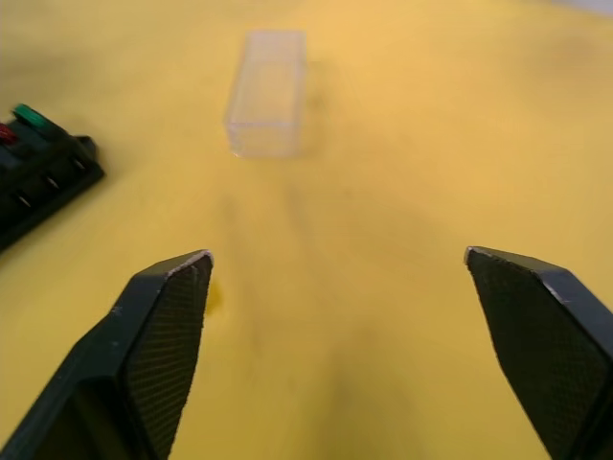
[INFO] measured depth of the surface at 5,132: 17 cm
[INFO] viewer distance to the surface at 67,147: 18 cm
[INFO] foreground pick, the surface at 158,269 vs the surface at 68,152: the surface at 158,269
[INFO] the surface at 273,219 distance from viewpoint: 17 cm
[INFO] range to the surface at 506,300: 8 cm
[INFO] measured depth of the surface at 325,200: 18 cm
